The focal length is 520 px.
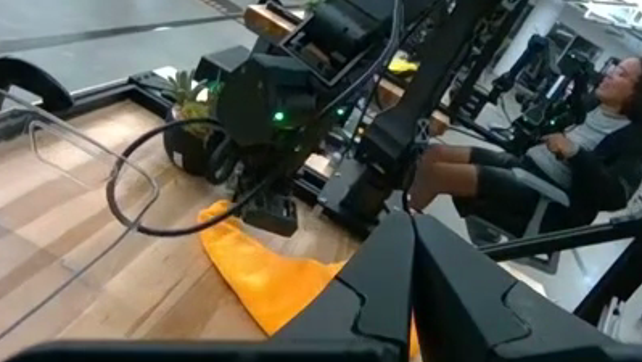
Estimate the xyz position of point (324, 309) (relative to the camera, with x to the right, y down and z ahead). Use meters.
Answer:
(0.001, 0.016, 0.067)

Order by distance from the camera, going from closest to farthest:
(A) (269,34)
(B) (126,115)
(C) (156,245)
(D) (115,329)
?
(D) (115,329) → (C) (156,245) → (B) (126,115) → (A) (269,34)

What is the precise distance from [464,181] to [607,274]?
23.9 centimetres

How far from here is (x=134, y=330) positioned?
0.439 meters

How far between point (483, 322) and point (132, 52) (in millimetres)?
3364

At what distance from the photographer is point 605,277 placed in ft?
2.316

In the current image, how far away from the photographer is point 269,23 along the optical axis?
67.70 inches

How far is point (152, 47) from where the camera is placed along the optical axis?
11.003 ft

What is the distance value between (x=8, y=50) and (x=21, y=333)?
8.350 ft

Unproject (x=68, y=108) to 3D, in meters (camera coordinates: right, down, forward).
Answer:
(-0.292, -0.085, 0.630)

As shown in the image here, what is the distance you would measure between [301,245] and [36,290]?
11.77 inches

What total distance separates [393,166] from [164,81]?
0.379m

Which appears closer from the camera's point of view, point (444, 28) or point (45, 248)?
point (45, 248)

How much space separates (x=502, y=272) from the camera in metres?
0.075

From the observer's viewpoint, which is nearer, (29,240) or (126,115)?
(29,240)

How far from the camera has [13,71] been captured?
60.9 centimetres

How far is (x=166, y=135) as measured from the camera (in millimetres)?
662

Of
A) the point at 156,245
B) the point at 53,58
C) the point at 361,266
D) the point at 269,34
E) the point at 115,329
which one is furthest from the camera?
the point at 53,58

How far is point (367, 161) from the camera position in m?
0.703

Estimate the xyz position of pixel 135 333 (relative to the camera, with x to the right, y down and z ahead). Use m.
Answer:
(-0.145, 0.121, 0.436)

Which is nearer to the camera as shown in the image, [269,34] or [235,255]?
[235,255]

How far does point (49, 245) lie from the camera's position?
47.1 centimetres

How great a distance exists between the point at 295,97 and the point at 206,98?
0.248 metres
